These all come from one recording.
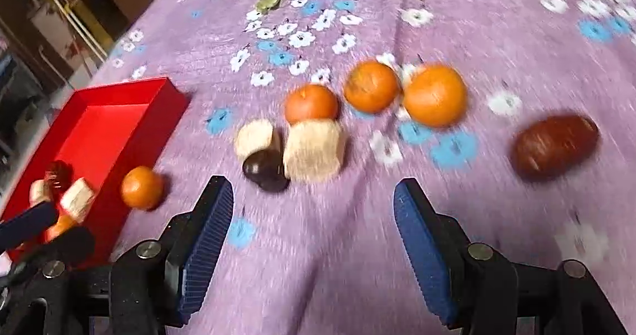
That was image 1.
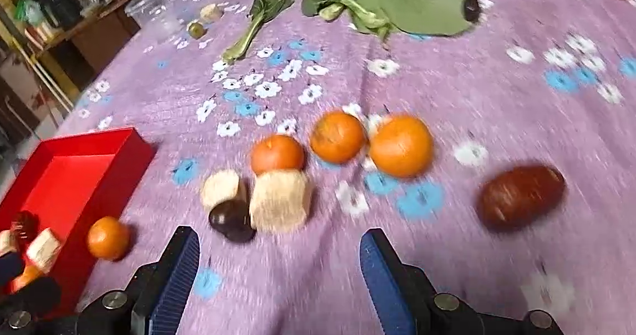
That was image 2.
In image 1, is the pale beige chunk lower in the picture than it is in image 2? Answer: no
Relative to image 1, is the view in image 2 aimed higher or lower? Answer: higher
